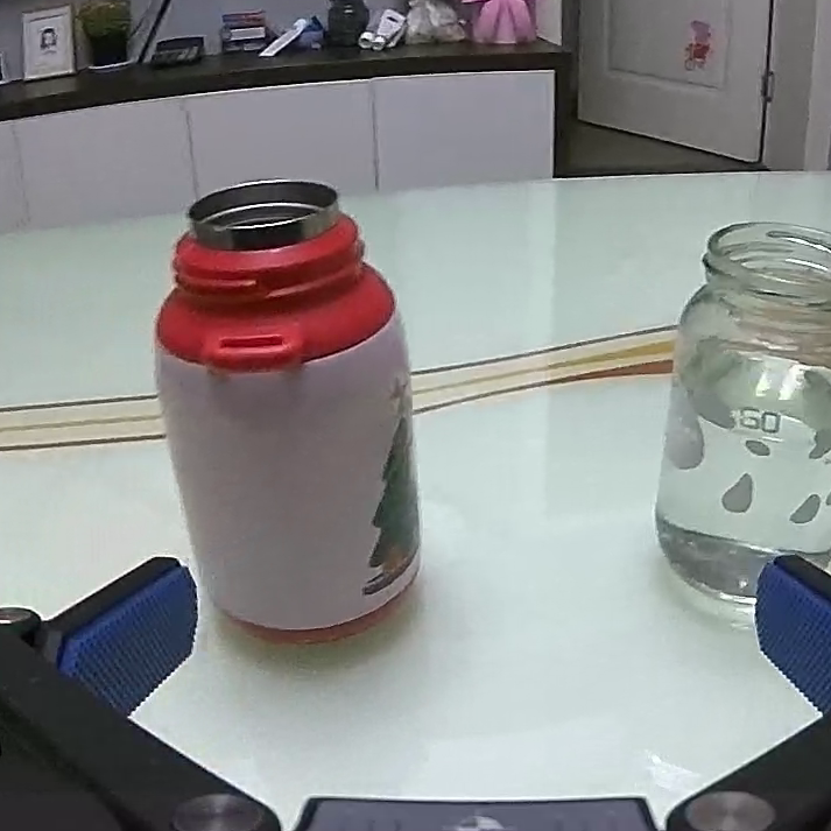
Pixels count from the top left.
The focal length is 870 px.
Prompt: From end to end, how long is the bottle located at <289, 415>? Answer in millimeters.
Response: ~138 millimeters

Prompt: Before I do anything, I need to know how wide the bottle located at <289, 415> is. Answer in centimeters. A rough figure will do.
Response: ~7 centimeters

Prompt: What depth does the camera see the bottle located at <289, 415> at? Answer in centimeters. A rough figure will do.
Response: ~22 centimeters

